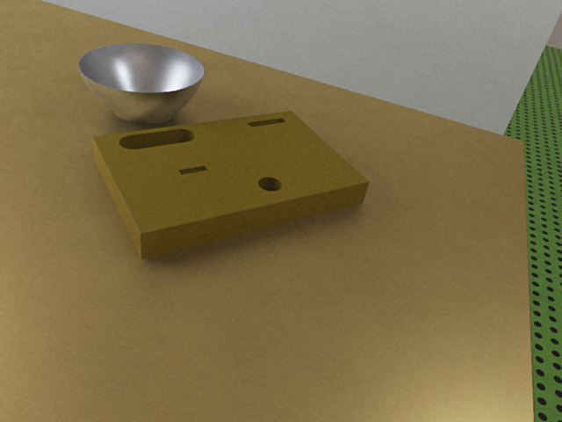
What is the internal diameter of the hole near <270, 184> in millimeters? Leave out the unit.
20
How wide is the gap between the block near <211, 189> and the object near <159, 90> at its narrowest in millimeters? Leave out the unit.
28
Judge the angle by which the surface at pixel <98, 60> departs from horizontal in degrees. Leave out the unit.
67
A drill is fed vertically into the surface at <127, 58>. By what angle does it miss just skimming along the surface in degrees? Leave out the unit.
26
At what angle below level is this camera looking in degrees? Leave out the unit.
37
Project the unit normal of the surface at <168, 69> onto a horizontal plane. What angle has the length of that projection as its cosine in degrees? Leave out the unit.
31
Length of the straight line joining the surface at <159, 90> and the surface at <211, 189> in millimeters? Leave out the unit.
218
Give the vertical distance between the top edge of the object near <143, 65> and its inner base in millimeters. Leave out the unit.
46
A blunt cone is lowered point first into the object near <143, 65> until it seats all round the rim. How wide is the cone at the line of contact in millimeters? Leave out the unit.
122
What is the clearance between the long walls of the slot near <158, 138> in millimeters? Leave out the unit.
24
